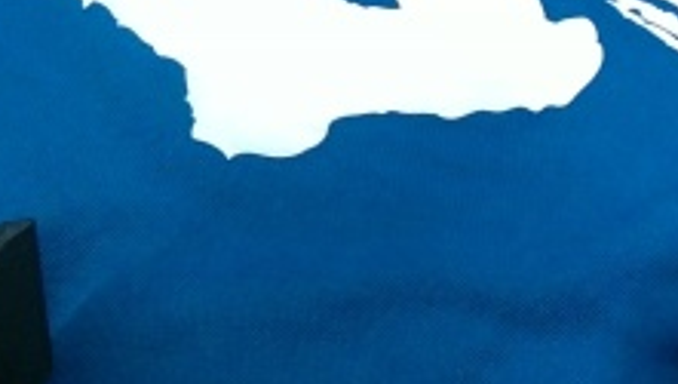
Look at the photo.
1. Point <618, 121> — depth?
11.8 cm
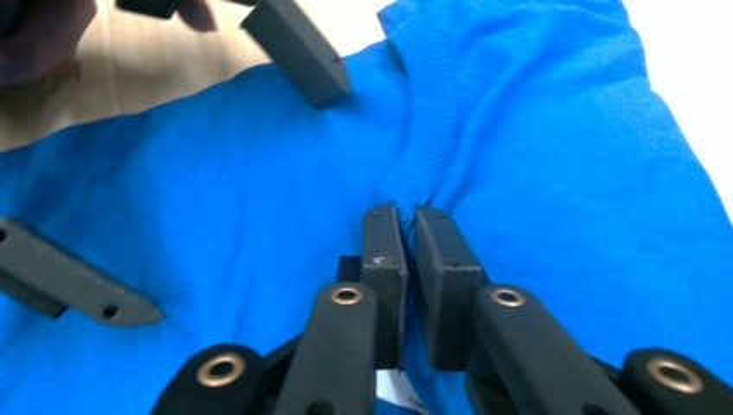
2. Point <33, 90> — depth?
15.8 cm
